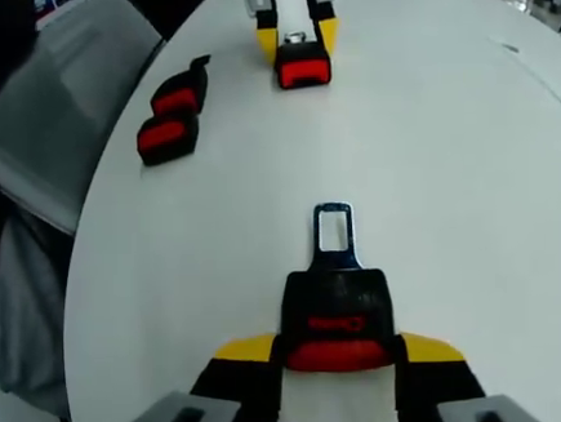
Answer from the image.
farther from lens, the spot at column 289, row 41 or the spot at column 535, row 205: The spot at column 289, row 41
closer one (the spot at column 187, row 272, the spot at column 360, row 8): The spot at column 187, row 272
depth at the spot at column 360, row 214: 0.160 meters
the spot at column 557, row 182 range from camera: 0.143 meters
